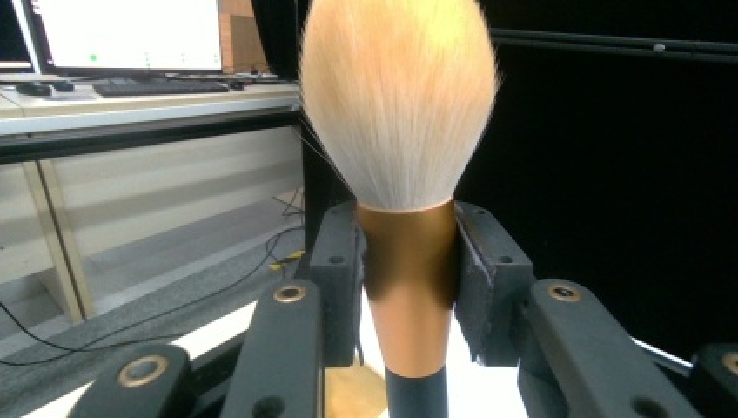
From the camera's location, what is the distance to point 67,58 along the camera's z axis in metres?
1.335

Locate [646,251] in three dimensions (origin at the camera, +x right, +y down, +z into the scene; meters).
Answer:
(0.615, 0.094, 0.832)

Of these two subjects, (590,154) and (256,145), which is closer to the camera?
(590,154)

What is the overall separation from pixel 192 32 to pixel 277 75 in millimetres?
471

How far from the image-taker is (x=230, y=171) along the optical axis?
5.194ft

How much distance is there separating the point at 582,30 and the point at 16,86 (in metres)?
1.623

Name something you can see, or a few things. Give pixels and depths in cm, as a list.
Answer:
- monitor [131, 35]: 145.5 cm

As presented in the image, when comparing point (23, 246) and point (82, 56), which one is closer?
point (23, 246)

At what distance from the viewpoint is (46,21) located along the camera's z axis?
1.261 meters

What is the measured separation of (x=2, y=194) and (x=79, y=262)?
0.308m

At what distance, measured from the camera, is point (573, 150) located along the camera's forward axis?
87.4 centimetres

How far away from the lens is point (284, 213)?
7.265 ft

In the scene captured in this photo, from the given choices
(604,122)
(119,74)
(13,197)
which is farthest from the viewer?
(119,74)

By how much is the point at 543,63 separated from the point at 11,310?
6.052 feet

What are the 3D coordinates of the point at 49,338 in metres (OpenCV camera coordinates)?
(-1.046, 0.423, 1.225)

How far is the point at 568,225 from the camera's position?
0.921 meters

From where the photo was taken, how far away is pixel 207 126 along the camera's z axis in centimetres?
102.6

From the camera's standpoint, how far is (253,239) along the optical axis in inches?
75.81
